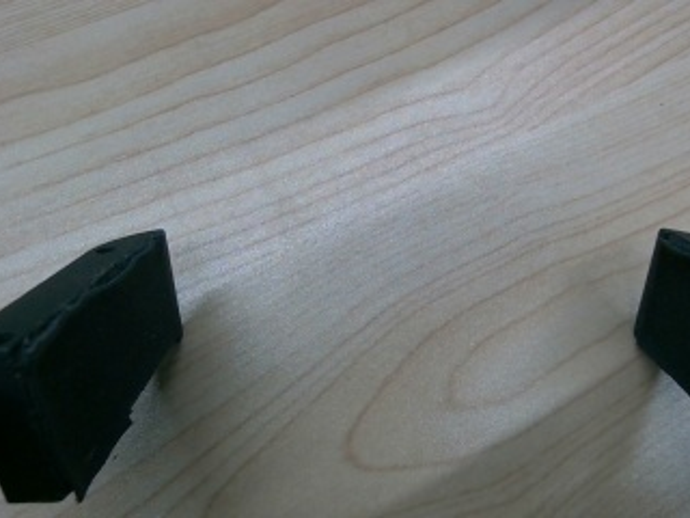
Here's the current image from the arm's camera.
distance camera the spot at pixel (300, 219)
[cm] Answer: About 10.4 centimeters.
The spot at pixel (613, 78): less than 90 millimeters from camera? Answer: No.
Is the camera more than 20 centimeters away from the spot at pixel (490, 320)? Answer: No.
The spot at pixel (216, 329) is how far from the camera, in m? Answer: About 0.095 meters.
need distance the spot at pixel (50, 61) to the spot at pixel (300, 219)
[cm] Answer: About 7.7 centimeters.
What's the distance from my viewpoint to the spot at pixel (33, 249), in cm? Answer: About 10.3 centimeters.
